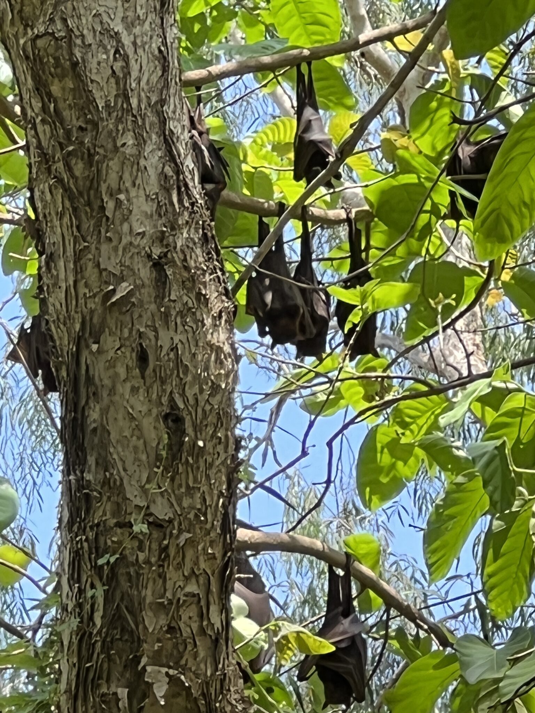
Determine the physical width of the tree branch located at (344, 145). Report lengths in cm.
2 centimetres.
The bat hanging upside down located at (310, 135), the hanging bat located at (312, 297): bigger?
[1] the hanging bat
[2] the bat hanging upside down
[1]
What's the physical length of the green leaf located at (452, 523)?
[1] 10 centimetres
[2] 36 centimetres
[3] 19 centimetres
[3]
